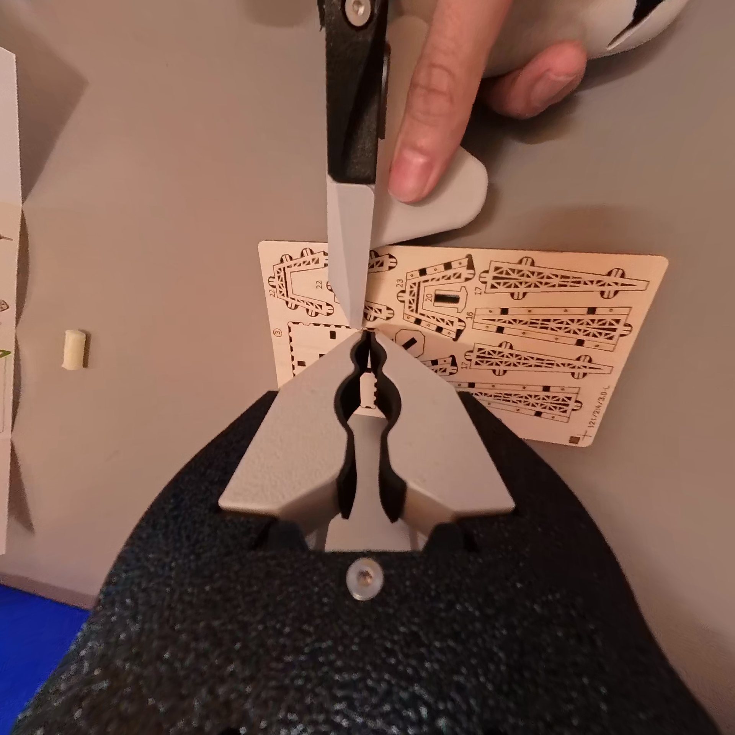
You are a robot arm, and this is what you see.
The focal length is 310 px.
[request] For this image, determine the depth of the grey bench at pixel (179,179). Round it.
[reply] I'd estimate 18 cm.
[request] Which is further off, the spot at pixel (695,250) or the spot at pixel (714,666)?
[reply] I'd go with the spot at pixel (714,666).
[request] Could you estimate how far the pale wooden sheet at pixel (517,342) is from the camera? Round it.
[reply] Approximately 14 cm.
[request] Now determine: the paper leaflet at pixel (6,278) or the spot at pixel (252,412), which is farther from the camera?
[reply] The farther one is the paper leaflet at pixel (6,278).
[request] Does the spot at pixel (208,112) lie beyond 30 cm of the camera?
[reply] no
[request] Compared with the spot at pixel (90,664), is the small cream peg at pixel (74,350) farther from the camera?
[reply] yes
